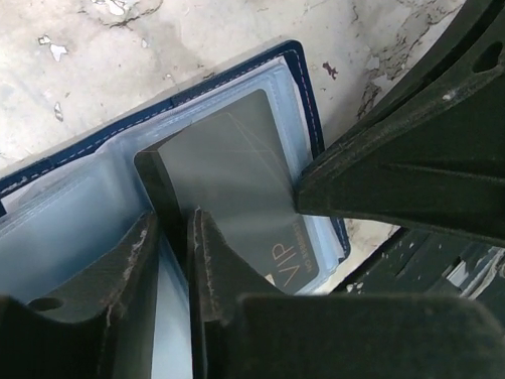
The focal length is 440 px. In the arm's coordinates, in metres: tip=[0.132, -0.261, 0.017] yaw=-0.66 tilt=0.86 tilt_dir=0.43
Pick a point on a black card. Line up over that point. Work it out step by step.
Black card: pixel (213, 169)
Going straight down, the gripper lands at: (166, 215)
Offset right in the picture ≈ 0.016 m
Offset up in the picture ≈ 0.016 m
Picture right, in the arm's axes = (cos(yaw), sin(yaw)) = (cos(-0.66), sin(-0.66)) = (0.790, -0.613)
Picture up, in the arm's axes = (-sin(yaw), cos(yaw)) = (0.613, 0.790)
Move = offset right * picture right + offset up * picture up = 0.016 * (0.790, -0.613) + 0.016 * (0.613, 0.790) = (0.022, 0.003) m
Goal = tip + move = (0.132, -0.261) + (0.022, 0.003) = (0.154, -0.258) m
Distance to move = sqrt(0.022^2 + 0.003^2) = 0.022 m
Lined up before the move (within 0.02 m)? 0.022 >= 0.02, so no
